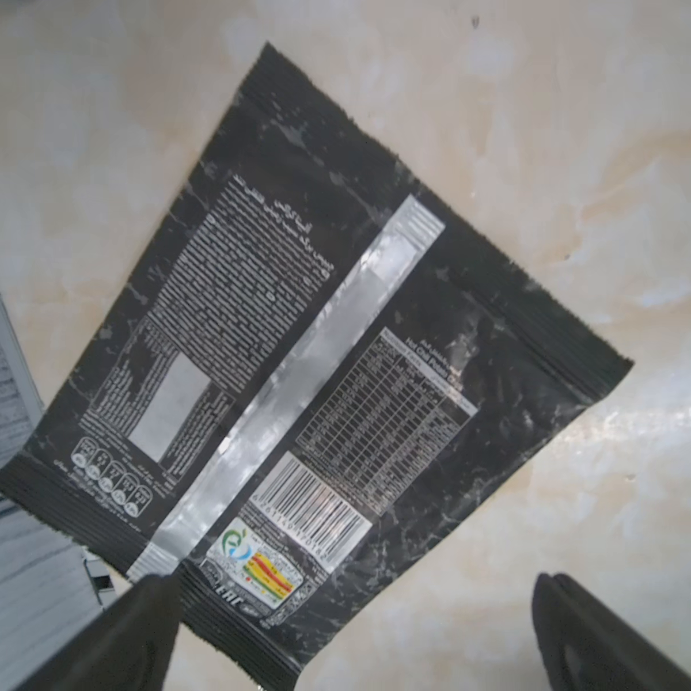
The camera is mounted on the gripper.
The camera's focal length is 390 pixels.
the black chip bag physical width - 19.8 cm
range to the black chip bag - 14.6 cm
